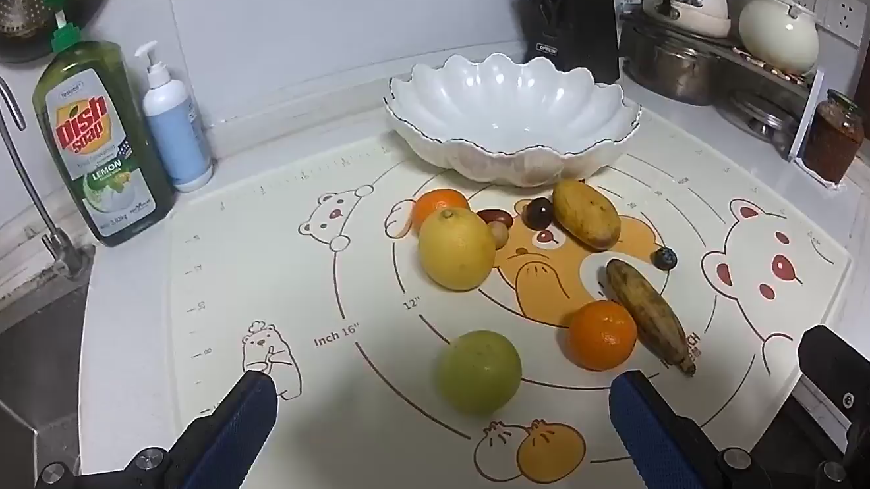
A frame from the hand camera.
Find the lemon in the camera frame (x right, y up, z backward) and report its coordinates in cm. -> (0.9, 0.6, -26.6)
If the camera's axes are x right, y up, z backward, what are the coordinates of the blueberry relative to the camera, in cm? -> (18.7, -0.1, -30.6)
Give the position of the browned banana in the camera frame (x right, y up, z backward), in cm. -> (14.2, -3.9, -25.2)
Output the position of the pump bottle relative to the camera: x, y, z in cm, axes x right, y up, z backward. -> (-29.3, 15.1, -35.4)
